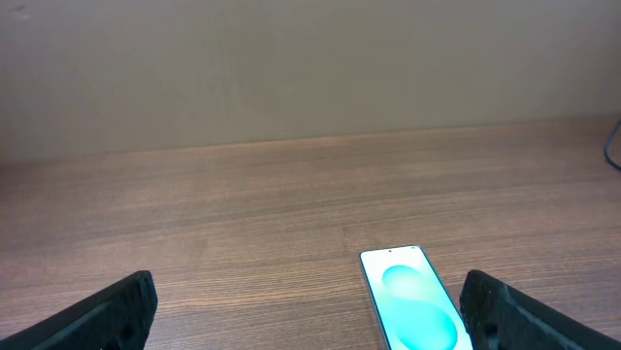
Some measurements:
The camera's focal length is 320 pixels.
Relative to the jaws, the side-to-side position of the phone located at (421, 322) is 9.6 cm right.
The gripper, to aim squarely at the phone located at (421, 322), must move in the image down.
